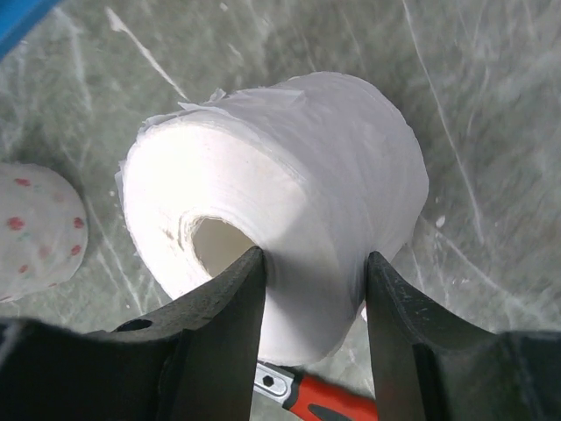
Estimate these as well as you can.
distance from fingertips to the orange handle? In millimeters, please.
179

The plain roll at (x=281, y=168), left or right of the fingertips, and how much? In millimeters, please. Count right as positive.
-11

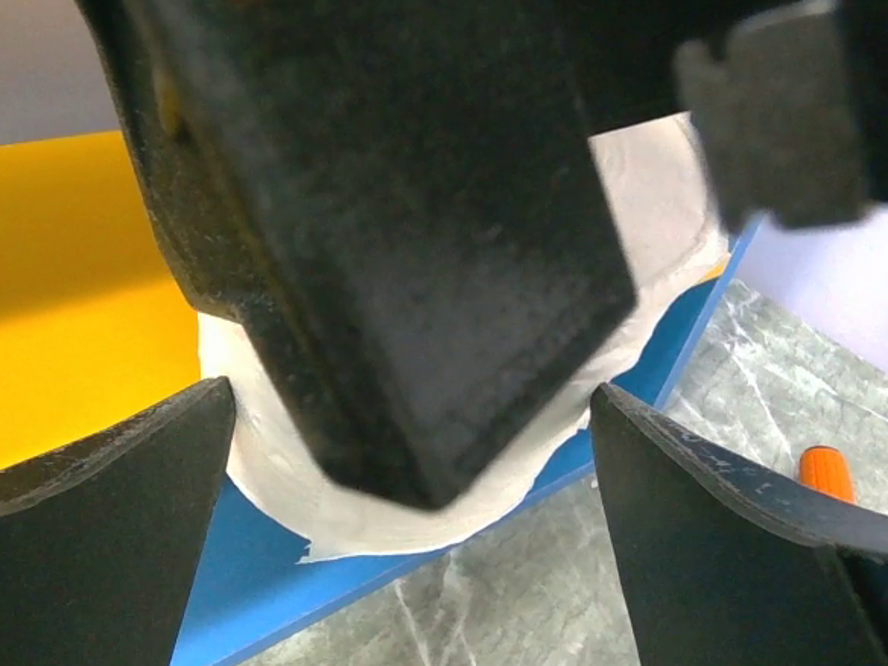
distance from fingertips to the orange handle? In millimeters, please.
320

